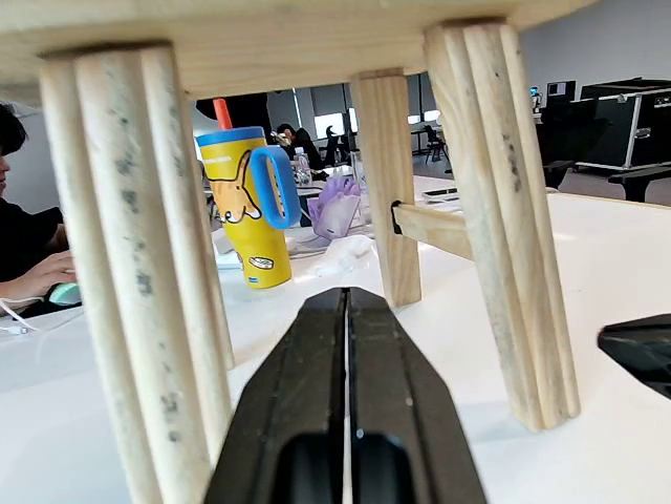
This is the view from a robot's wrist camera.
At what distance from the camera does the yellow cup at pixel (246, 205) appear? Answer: 41.1 cm
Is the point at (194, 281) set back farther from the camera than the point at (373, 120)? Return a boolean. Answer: false
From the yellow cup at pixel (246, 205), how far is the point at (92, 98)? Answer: 31.8 cm
